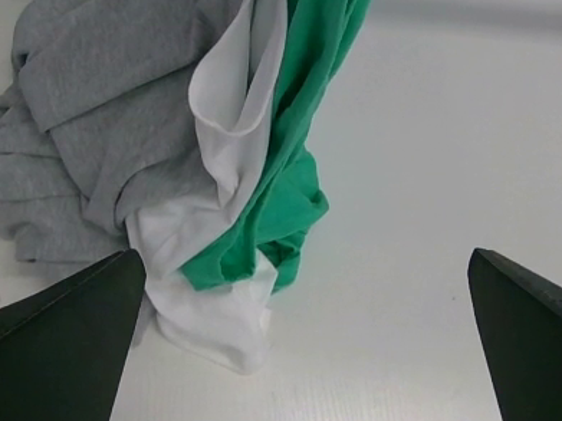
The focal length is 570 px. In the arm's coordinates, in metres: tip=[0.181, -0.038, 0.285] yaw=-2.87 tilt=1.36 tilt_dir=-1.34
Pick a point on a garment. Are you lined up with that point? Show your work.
Garment: pixel (111, 43)
Going straight down, the gripper lands at: (249, 398)
Offset right in the picture: about -0.108 m
Offset up in the picture: about 0.210 m
Picture right, in the arm's axes = (cos(yaw), sin(yaw)) = (cos(-2.87), sin(-2.87)) = (-0.963, -0.268)
Picture up, in the arm's axes = (-sin(yaw), cos(yaw)) = (0.268, -0.963)
Move = offset right * picture right + offset up * picture up = -0.108 * (-0.963, -0.268) + 0.210 * (0.268, -0.963) = (0.160, -0.173) m
Target = tip + move = (0.181, -0.038) + (0.160, -0.173) = (0.341, -0.211) m
Length of the move = sqrt(0.160^2 + (-0.173)^2) = 0.236 m
Lined up (within 0.02 m)? 0.236 >= 0.02, so no
